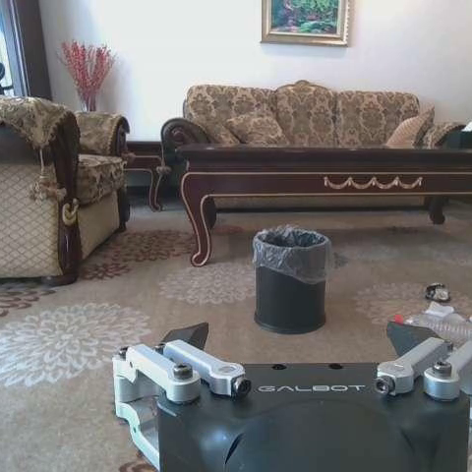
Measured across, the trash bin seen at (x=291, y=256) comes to 7.9 inches.
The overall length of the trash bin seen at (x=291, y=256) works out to 12.8 inches.
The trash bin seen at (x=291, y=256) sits 41.7 inches from the camera.
